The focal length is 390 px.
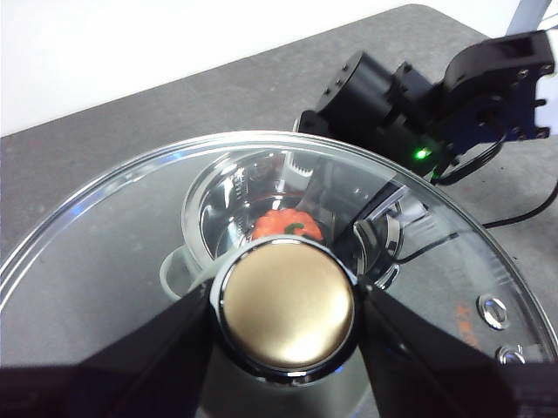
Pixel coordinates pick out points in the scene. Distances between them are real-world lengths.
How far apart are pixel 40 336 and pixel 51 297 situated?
1.7 centimetres

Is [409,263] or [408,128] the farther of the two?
[408,128]

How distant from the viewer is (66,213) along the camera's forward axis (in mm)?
172

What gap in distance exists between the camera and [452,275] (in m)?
0.194

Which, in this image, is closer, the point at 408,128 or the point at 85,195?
the point at 85,195

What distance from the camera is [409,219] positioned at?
0.208m

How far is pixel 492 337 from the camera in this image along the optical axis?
17.4cm

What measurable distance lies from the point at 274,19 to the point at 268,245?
2.810 ft

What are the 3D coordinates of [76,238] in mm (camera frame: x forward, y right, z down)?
(174, -92, 13)

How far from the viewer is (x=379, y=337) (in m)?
0.101

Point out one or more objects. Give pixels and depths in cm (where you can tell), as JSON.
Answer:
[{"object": "lid", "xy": [114, 252], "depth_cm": 18.4}, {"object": "pumpkin", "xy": [287, 225]}]

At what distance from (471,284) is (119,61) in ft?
2.338

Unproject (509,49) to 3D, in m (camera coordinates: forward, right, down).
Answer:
(0.271, 0.153, -0.109)

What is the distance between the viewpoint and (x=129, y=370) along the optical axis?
75mm

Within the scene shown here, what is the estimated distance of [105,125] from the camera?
0.724m

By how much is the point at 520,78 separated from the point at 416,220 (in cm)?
14.1

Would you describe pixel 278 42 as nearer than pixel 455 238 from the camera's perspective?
No

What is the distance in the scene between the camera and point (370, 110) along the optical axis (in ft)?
1.006
